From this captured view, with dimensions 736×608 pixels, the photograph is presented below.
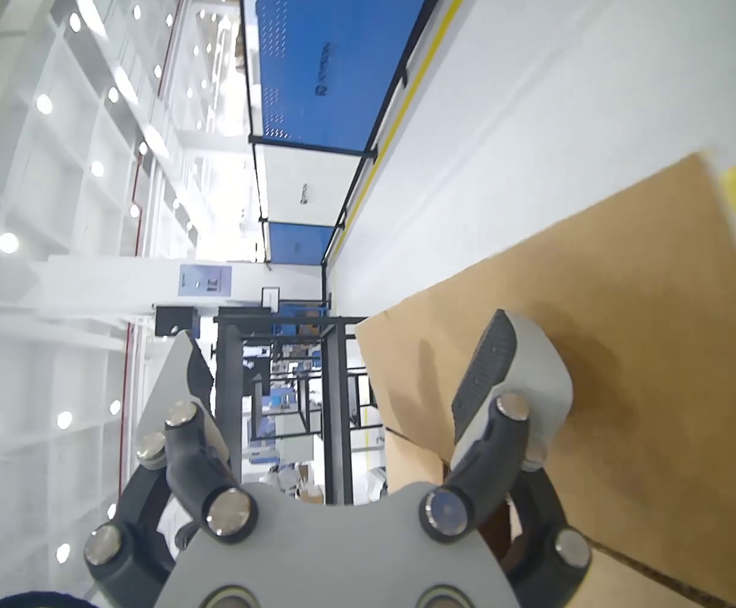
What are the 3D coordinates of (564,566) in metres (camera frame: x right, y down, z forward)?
(0.042, 0.055, 0.059)

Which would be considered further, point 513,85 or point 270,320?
point 513,85

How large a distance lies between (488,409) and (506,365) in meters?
0.013

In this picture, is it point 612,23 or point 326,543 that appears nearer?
point 326,543

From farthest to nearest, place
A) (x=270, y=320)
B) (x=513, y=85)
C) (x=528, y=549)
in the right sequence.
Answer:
(x=513, y=85)
(x=270, y=320)
(x=528, y=549)

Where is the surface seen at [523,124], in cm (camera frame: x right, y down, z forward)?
(61.1, -69.7, 111.6)

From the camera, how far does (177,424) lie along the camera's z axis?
70 millimetres

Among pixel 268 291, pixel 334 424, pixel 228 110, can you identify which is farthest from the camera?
pixel 228 110

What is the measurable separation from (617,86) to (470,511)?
3.966 feet

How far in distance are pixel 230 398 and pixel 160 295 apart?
3.177m

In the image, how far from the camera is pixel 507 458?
0.214 ft

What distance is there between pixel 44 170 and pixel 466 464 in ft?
14.551

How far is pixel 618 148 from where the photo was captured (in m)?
0.787

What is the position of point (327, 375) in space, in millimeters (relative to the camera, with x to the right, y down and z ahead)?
(-139, 257, 1001)

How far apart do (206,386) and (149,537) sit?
4.2 cm

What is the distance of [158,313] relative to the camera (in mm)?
3311

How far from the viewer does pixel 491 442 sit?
2.66 inches

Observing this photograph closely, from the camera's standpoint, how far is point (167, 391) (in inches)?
3.31

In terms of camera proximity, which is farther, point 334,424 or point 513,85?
point 513,85

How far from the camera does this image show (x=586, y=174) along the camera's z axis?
34.59 inches

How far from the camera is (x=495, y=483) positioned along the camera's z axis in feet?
0.203

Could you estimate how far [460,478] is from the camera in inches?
2.50

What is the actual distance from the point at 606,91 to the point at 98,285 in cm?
436.7
